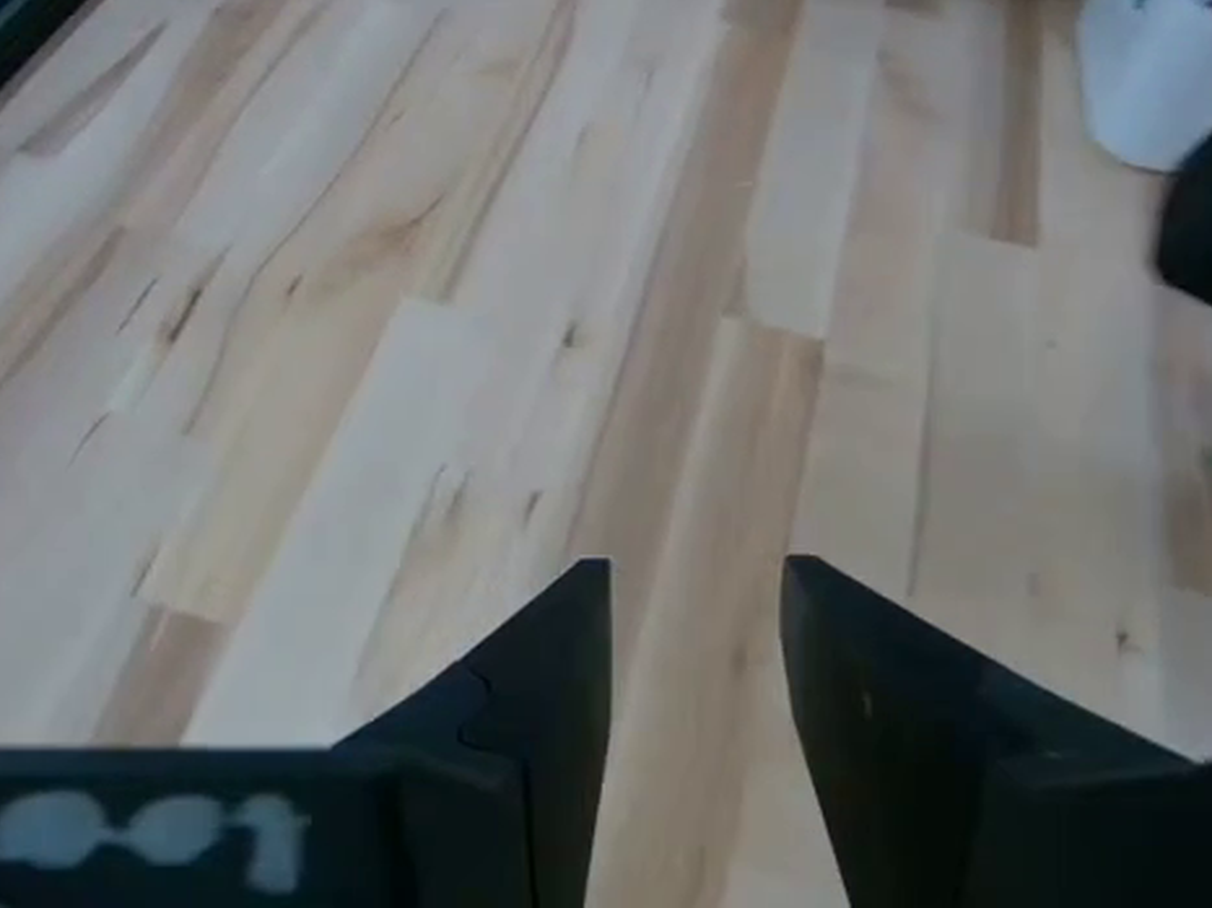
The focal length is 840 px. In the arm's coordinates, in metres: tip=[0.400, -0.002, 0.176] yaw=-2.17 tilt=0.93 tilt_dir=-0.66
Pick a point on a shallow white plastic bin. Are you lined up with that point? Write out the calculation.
Shallow white plastic bin: pixel (1174, 86)
Spot straight below the gripper: (619, 824)
Error right in the image ≈ 0.245 m
Error up in the image ≈ 0.301 m
Image right, in the arm's axes = (cos(yaw), sin(yaw)) = (cos(-2.17), sin(-2.17)) = (-0.564, -0.826)
Image up, in the arm's axes = (-sin(yaw), cos(yaw)) = (0.826, -0.564)
Move = error right × image right + error up × image up = 0.245 × (-0.564, -0.826) + 0.301 × (0.826, -0.564) = (0.110, -0.372) m
Goal = tip + move = (0.400, -0.002) + (0.110, -0.372) = (0.510, -0.374) m
Length of the move = √(0.110² + (-0.372)²) = 0.388 m
Lined up (within 0.02 m)? 0.388 ≥ 0.02, so no
